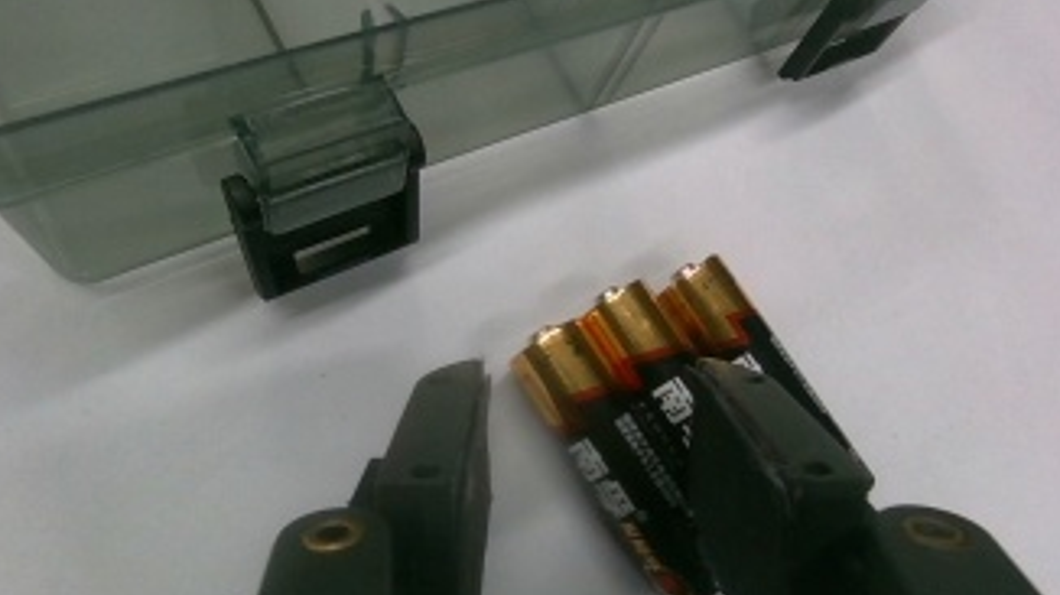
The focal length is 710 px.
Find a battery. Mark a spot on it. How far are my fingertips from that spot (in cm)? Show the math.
Where the fingertips would meet: pixel (580, 420), depth ≈ 11.4 cm
Battery: pixel (570, 385), depth ≈ 11.4 cm
Ahead = object depth − fingertip depth = 11.4 − 11.4 = 0.0 cm
Right of the fingertips ≈ -0.2 cm
Down from the fingertips ≈ -0.6 cm
Straight-line distance = √(ahead² + right² + down²) = √(0.0² + (-0.2)² + (-0.6)²) = 0.6 cm
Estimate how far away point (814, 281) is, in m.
0.146
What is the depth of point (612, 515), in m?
0.110
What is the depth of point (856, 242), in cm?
15.2
